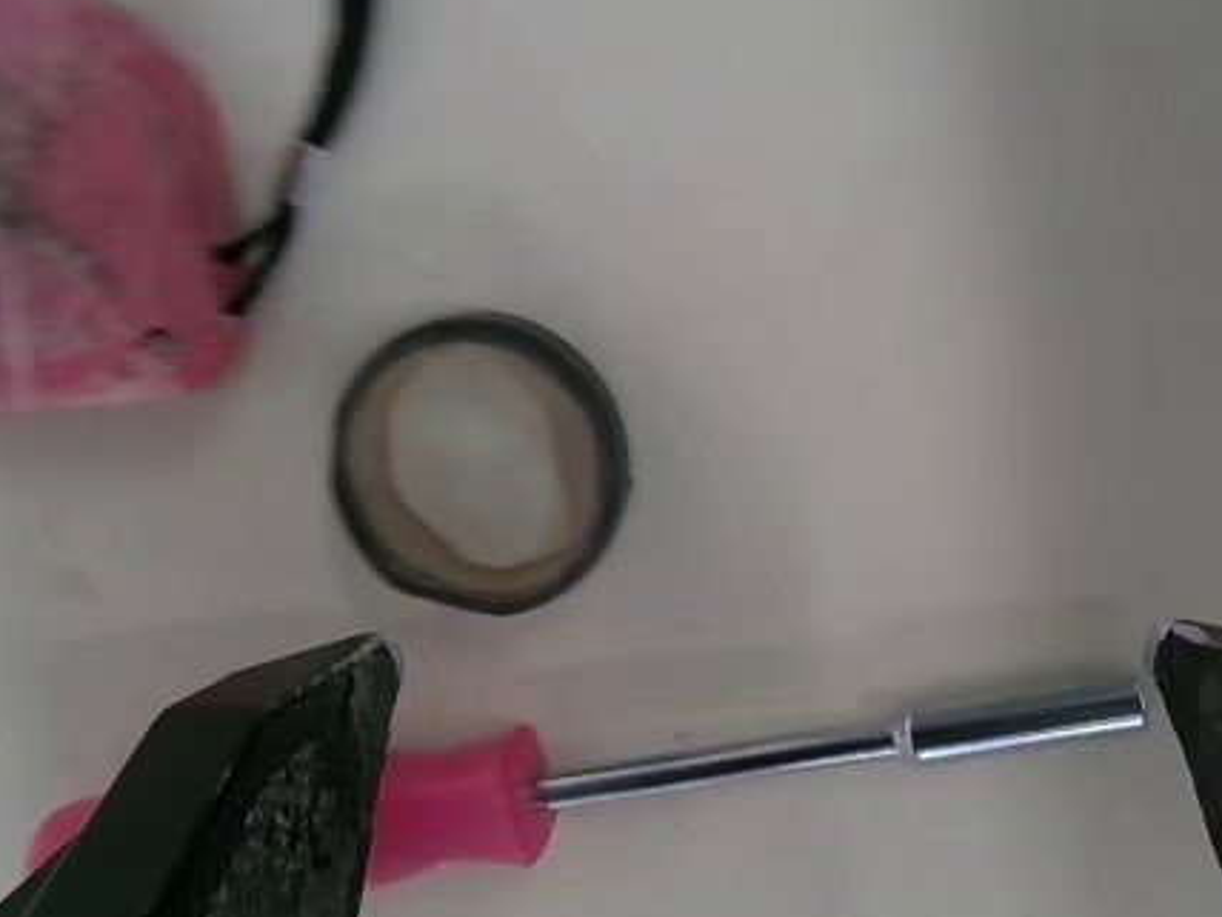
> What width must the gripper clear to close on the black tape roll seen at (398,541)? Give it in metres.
Approximately 0.04 metres.
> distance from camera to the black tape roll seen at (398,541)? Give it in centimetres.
Approximately 16 centimetres.
